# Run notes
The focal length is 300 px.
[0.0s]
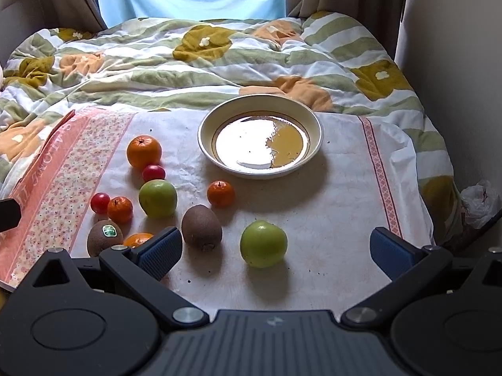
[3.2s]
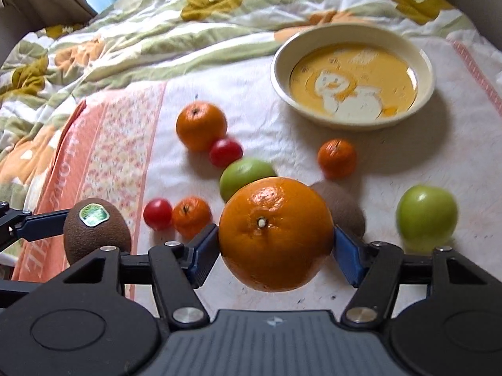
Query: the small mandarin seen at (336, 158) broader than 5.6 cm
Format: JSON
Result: {"answer": false}
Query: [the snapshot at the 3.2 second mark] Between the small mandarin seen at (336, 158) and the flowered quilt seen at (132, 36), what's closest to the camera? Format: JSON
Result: {"answer": "small mandarin"}
